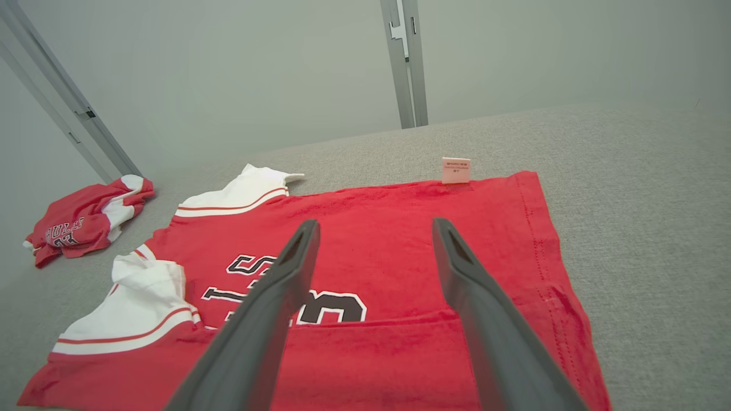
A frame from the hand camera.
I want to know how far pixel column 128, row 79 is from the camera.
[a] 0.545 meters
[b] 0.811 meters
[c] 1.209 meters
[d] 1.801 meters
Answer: [b] 0.811 meters
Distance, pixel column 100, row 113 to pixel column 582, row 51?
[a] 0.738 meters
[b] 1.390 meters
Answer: [b] 1.390 meters
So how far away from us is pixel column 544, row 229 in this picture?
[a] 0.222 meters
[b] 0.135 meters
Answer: [a] 0.222 meters
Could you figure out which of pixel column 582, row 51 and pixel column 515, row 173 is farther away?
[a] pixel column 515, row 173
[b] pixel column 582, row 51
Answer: [b] pixel column 582, row 51
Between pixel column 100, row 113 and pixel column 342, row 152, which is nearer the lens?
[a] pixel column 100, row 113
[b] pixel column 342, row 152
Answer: [b] pixel column 342, row 152
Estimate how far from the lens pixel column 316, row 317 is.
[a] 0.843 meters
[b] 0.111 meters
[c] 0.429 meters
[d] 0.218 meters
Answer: [d] 0.218 meters
